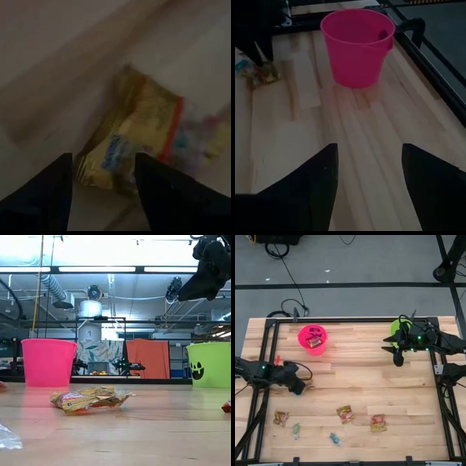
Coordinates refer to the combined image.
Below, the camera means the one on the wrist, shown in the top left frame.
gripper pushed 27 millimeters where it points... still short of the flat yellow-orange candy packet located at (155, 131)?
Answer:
Nope
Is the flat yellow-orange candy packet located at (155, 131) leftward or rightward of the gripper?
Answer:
Right
